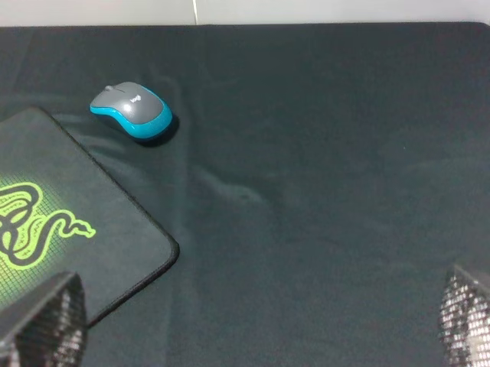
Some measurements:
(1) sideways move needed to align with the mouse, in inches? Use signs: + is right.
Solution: -4.5
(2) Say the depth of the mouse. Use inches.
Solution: 18.3
